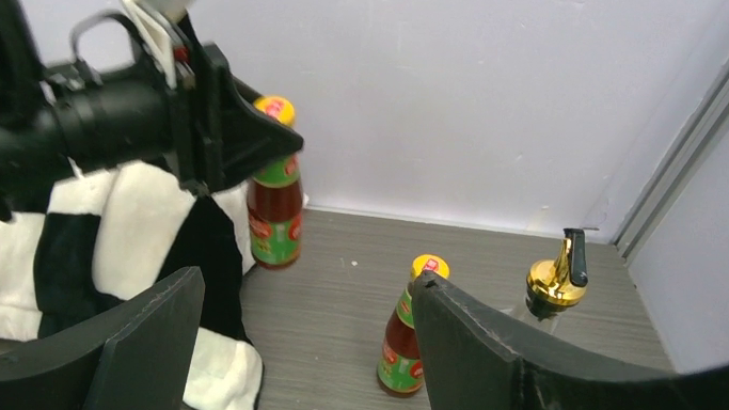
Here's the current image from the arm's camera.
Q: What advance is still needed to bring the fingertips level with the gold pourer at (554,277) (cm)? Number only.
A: 8.1
